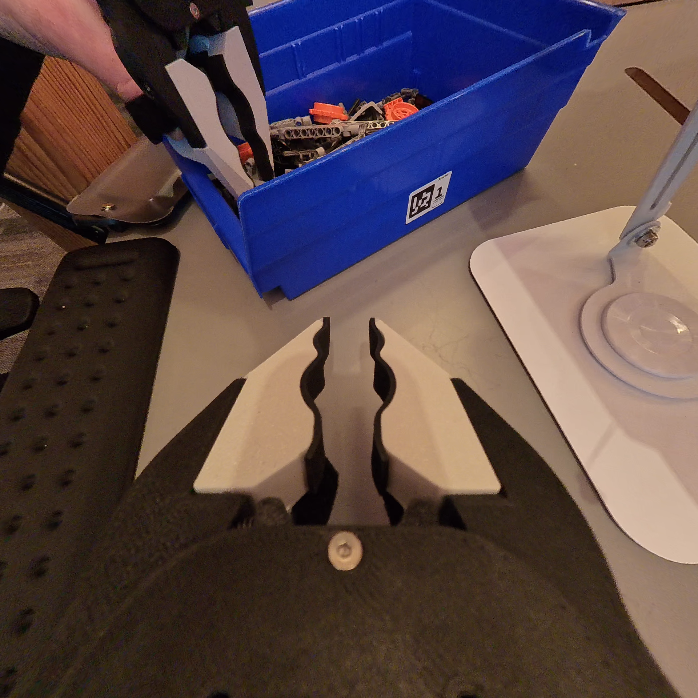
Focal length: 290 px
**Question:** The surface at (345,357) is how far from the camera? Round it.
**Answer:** 0.21 m

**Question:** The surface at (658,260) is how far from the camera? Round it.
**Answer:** 0.22 m

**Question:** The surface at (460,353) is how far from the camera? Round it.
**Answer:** 0.21 m

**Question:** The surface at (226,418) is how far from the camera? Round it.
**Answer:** 0.08 m

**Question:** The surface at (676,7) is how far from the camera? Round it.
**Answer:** 0.39 m

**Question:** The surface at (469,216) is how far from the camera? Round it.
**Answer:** 0.26 m

